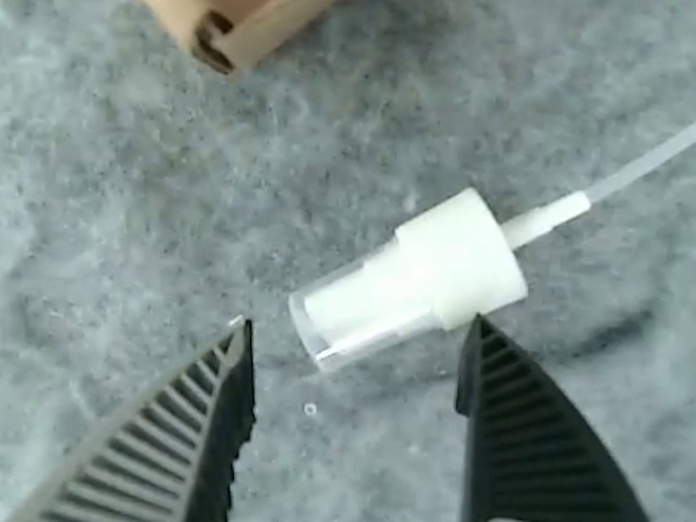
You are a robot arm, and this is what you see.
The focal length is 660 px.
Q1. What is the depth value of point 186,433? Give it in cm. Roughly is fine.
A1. 10 cm

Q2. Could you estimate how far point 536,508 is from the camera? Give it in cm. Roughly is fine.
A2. 8 cm

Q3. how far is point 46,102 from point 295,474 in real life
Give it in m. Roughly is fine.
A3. 0.09 m

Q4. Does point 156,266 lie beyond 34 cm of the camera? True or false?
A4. false

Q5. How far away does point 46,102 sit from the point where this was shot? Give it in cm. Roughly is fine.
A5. 13 cm

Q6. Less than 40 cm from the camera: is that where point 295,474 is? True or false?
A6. true

